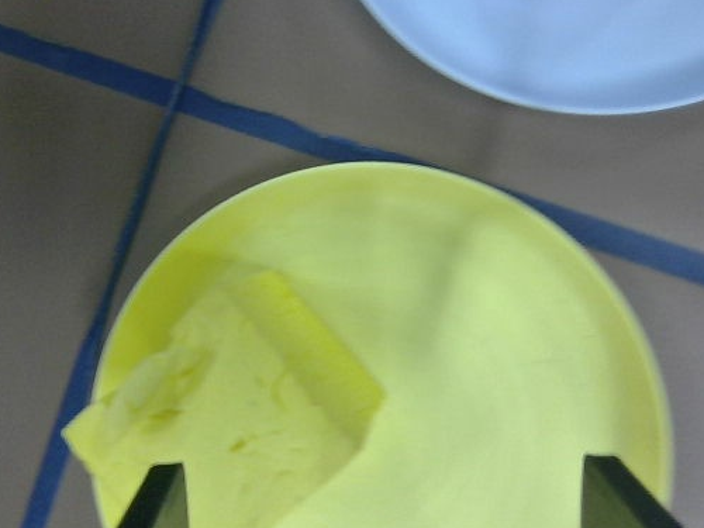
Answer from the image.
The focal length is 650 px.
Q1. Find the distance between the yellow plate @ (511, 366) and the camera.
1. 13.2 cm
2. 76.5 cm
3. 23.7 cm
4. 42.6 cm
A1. 3

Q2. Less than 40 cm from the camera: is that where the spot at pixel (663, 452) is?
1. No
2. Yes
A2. 2

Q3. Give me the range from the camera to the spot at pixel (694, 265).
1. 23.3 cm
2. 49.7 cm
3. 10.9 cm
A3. 1

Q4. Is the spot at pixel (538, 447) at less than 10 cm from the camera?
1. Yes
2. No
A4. 2

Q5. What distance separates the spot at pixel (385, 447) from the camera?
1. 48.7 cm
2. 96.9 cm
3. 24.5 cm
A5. 3

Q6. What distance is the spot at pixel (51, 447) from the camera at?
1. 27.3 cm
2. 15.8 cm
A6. 1

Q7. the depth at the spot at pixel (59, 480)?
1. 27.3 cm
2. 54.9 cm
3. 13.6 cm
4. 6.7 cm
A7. 1

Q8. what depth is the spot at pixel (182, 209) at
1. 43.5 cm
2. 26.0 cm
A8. 2

